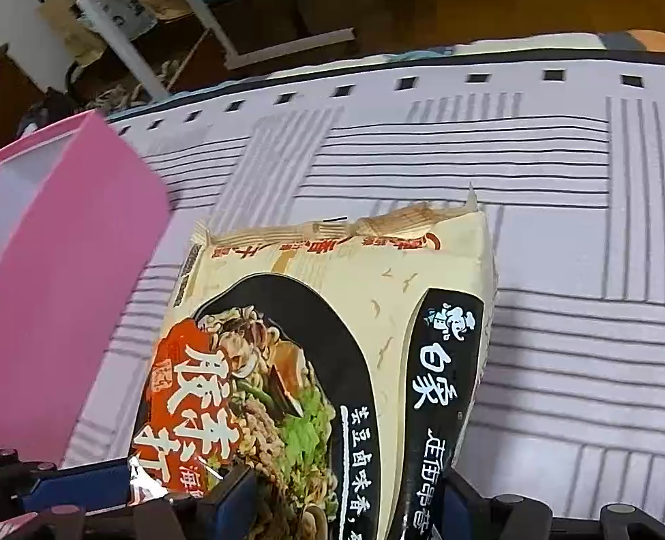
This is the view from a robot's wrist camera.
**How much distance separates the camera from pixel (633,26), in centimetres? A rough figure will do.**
approx. 94 centimetres

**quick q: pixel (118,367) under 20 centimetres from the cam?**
no

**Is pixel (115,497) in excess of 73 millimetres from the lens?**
yes

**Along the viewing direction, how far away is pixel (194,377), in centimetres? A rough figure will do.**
approx. 16 centimetres

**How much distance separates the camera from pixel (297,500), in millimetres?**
approx. 122 millimetres

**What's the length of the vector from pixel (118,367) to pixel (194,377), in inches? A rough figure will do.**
approx. 7 inches

